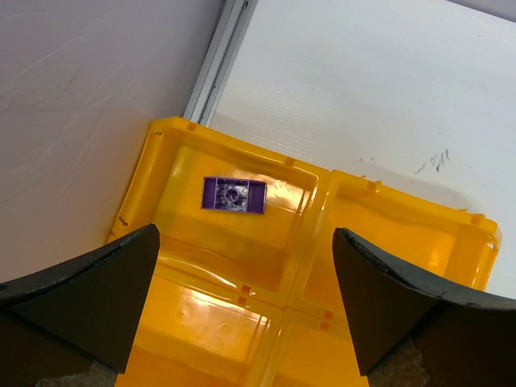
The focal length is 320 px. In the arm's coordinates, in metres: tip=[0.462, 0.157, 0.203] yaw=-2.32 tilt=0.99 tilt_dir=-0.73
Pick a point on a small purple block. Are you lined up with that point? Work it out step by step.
Small purple block: at (224, 193)
Where the gripper would land, going straight down: (258, 231)
Error right in the picture ≈ -0.031 m
Error up in the picture ≈ 0.034 m
Picture right, in the arm's axes = (cos(yaw), sin(yaw)) = (cos(-2.32), sin(-2.32)) = (-0.681, -0.732)
Picture up, in the arm's axes = (-sin(yaw), cos(yaw)) = (0.732, -0.681)
Move = error right · picture right + error up · picture up = -0.031 · (-0.681, -0.732) + 0.034 · (0.732, -0.681) = (0.046, 0.000) m
Goal = tip + move = (0.462, 0.157) + (0.046, 0.000) = (0.508, 0.157) m
Length of the move = √(0.046² + 0.000²) = 0.046 m
Lined up (within 0.02 m)? 0.046 ≥ 0.02, so no
